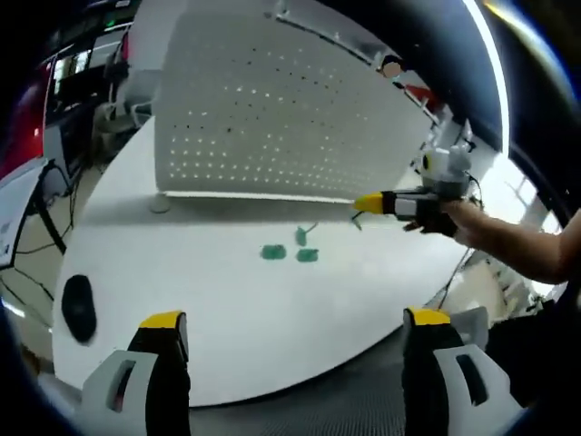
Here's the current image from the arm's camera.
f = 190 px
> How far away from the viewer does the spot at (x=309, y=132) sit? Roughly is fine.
0.37 metres
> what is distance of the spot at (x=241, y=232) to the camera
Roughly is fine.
0.36 metres
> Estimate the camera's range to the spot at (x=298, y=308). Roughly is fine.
0.28 metres
